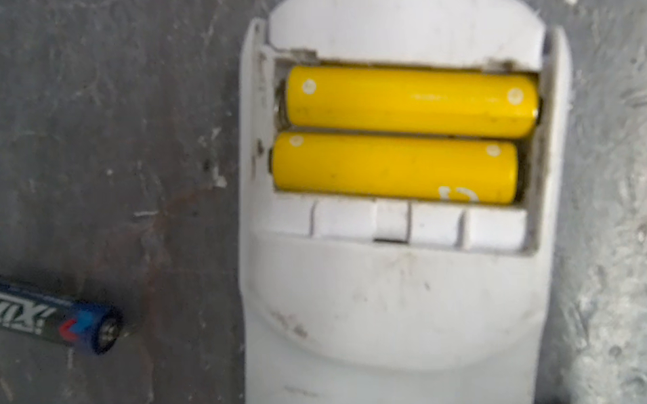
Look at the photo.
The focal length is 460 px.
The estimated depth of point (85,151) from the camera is 10.9 cm.
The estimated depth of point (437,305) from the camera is 7.8 cm.
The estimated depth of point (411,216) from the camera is 7.9 cm.
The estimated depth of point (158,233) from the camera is 10.9 cm.
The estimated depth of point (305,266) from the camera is 8.2 cm.
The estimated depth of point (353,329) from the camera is 8.2 cm.
